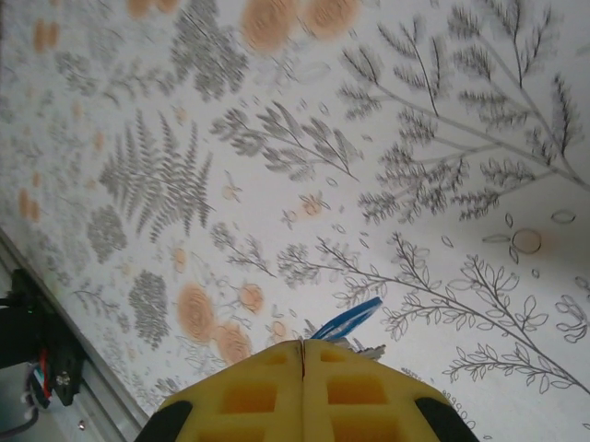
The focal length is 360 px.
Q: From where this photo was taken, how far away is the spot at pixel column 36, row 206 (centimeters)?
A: About 43.1 centimeters
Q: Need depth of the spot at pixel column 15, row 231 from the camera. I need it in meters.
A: About 0.483 meters
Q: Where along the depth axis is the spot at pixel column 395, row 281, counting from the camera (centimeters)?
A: About 16.1 centimeters
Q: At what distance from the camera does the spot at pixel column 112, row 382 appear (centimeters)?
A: About 32.8 centimeters
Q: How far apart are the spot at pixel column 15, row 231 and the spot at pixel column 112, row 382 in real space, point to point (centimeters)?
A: About 29.6 centimeters
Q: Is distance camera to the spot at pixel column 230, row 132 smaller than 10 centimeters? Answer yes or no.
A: No
